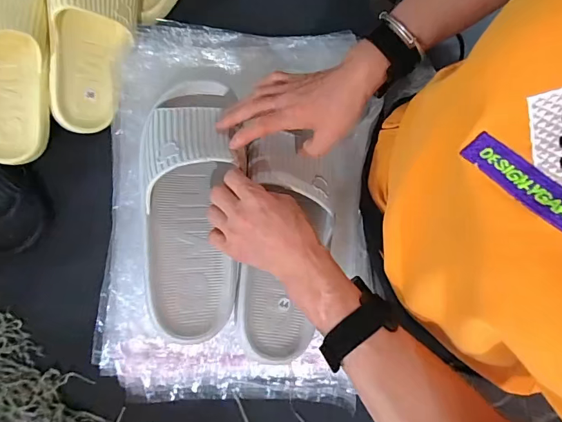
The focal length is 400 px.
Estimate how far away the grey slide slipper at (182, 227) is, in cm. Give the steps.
Opposite edges: (185, 81), (192, 342)
Physical size parallel to the image plane ≈ 26.6 cm
Size in the image = √((192 − 185)² + (342 − 81)²) = 261 px
Depth = focal length × physical size / size in the image = 400 × 26.6 / 261 = 40.8 cm
